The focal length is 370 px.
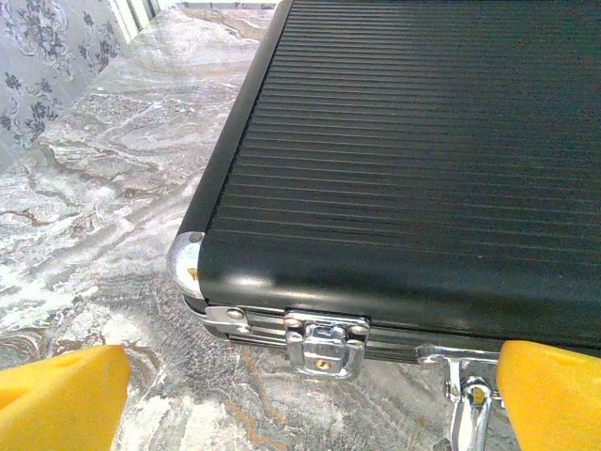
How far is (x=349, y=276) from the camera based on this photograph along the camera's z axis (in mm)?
105

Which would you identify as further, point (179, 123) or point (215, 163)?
point (179, 123)

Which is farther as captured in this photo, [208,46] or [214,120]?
[208,46]

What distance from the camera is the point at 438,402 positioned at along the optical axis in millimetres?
140

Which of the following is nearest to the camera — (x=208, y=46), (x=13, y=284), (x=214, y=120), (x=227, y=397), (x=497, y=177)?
(x=497, y=177)

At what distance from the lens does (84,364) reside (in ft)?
0.26

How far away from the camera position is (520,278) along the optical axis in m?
0.10

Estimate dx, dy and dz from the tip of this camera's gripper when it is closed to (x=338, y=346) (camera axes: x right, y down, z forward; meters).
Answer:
(0.009, 0.003, 0.022)

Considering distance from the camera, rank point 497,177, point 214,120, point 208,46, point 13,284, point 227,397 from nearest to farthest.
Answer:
point 497,177 → point 227,397 → point 13,284 → point 214,120 → point 208,46

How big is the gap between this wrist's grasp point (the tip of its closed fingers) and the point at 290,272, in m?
0.03

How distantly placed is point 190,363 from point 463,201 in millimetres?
126

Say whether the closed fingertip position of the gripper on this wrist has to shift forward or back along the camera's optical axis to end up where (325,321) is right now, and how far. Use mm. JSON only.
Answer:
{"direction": "forward", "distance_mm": 18}

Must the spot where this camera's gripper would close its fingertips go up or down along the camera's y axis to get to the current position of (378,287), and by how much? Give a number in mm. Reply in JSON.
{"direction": "up", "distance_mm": 18}

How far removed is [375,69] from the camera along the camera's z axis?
0.17 meters

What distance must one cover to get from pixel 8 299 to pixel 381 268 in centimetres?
18.8

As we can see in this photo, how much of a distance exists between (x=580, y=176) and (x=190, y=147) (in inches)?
8.42

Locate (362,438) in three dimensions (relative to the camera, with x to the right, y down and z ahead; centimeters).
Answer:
(2.1, 7.8, 13.5)

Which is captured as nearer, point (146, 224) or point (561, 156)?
point (561, 156)

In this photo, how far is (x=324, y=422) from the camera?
13.9 cm

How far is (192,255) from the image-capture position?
112 mm

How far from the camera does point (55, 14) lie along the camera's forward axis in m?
0.33

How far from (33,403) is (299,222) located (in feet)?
0.25

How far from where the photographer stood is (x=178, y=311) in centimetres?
17.2

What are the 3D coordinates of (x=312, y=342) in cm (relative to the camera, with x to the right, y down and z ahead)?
(0.2, 3.7, 11.6)

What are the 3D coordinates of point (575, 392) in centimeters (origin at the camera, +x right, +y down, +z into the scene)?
(4.9, 3.0, 6.7)

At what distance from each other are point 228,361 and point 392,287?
0.09 m

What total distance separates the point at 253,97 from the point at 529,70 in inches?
4.79
